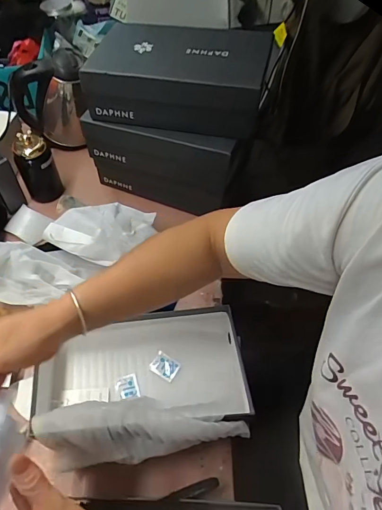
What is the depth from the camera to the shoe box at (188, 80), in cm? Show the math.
Edge pixels: (79, 69), (262, 90)
Physical size parallel to the image plane ≈ 33.9 cm
Apparent size = sqrt((262 - 79)^2 + (90 - 69)^2) = 184 px
Focal length ≈ 370 px
Distance from the camera = focal length * physical size / apparent size = 370 * 33.9 / 184 = 68.2 cm
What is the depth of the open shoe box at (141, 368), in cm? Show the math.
Edge pixels: (33, 376), (245, 376)
Physical size parallel to the image plane ≈ 32.5 cm
Apparent size = 245 - 33 = 212 px
Distance from the camera = focal length * physical size / apparent size = 370 * 32.5 / 212 = 56.7 cm
